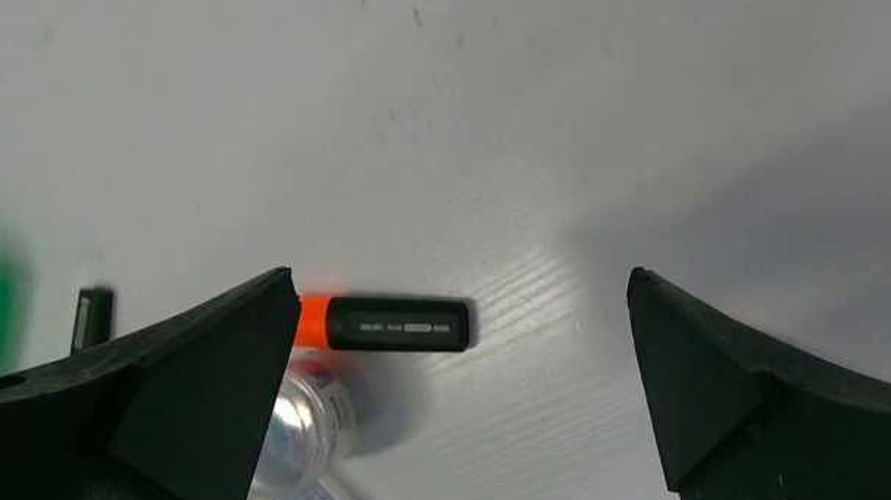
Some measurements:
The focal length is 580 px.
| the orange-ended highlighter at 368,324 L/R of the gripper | left |
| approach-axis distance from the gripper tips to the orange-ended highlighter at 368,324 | 57 mm |
